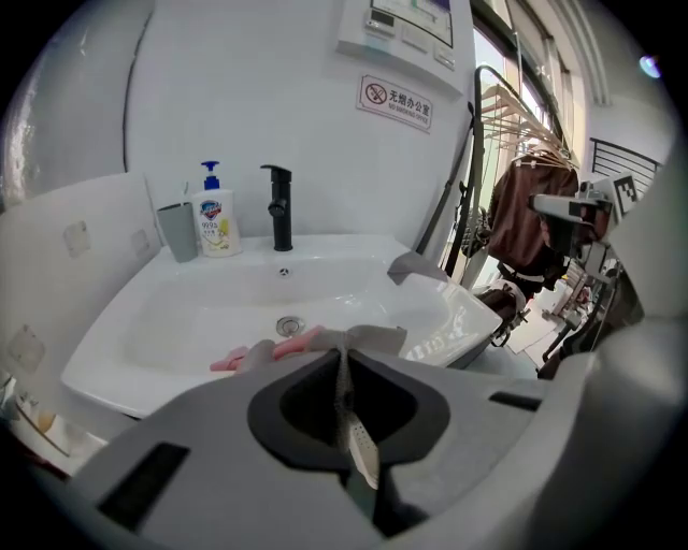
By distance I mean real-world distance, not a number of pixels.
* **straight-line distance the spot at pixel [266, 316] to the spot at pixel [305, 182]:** 35.9 centimeters
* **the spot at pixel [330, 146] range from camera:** 36.7 centimeters
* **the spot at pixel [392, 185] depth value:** 46.4 centimeters
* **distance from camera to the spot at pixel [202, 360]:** 23.2 centimeters
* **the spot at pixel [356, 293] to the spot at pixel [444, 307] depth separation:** 16.6 centimeters
